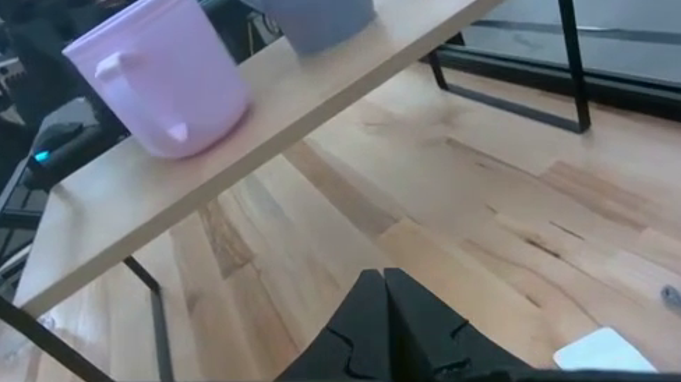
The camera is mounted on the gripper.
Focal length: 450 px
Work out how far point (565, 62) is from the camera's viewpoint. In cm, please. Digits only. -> 43.0
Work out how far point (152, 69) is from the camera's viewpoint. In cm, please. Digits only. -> 26.7
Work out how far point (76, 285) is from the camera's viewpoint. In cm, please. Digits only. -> 25.4
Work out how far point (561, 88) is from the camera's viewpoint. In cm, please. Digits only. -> 42.6
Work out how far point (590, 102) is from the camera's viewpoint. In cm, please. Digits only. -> 40.3
